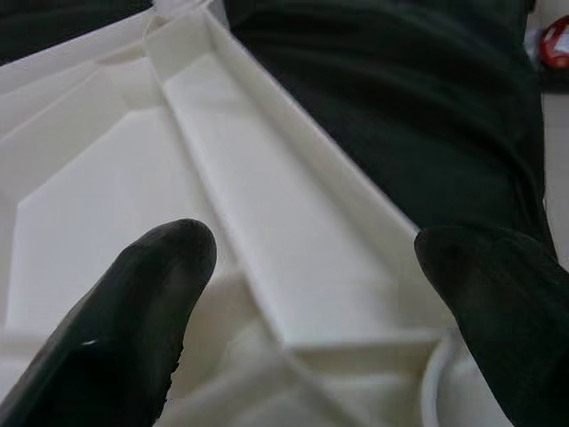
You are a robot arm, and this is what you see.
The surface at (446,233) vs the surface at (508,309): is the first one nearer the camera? nope
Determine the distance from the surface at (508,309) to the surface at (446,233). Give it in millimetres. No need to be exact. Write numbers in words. twenty-six millimetres
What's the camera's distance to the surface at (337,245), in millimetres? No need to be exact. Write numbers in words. one hundred thirty-nine millimetres
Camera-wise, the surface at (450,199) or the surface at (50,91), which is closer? the surface at (450,199)
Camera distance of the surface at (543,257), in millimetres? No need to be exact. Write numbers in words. sixty-eight millimetres
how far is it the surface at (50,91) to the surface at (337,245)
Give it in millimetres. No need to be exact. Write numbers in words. two hundred twenty-nine millimetres
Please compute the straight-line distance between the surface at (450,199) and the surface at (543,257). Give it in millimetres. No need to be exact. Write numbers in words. one hundred one millimetres
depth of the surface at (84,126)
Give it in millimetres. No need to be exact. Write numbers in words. two hundred twenty-six millimetres
